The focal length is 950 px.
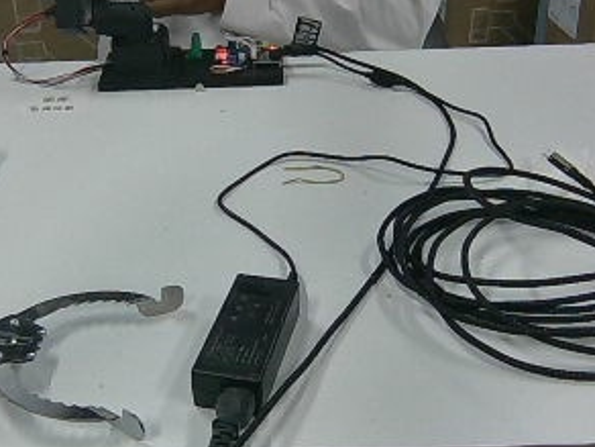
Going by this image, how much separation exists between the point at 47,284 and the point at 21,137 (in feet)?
0.858

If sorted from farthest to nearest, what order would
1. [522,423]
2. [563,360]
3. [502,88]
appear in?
1. [502,88]
2. [563,360]
3. [522,423]

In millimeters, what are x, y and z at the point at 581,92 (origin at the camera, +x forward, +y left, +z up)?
(970, -286, 132)

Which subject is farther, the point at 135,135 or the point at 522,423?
the point at 135,135

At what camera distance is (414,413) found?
0.584 metres

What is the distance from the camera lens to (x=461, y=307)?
65.8 centimetres

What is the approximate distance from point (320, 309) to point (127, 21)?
0.464 m

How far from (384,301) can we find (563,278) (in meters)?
0.124

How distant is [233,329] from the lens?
606mm

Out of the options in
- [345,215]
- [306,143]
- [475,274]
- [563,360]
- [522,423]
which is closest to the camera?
[522,423]

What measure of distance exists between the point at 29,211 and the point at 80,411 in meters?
0.271

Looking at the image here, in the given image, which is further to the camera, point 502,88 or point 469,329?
point 502,88

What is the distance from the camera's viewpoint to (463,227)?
29.48 inches

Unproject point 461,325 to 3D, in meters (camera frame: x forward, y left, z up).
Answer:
(0.651, -0.111, -0.069)

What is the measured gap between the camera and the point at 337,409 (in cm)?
58.6

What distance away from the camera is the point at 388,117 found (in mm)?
931

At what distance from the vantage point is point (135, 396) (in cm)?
59.5

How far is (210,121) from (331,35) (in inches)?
14.63

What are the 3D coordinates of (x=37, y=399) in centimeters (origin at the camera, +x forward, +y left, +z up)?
(57.3, 15.9, -10.7)

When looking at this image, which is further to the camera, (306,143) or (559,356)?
(306,143)

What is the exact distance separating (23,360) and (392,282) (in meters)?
0.267

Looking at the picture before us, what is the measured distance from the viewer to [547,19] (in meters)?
2.766

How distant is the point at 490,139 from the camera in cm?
88.7
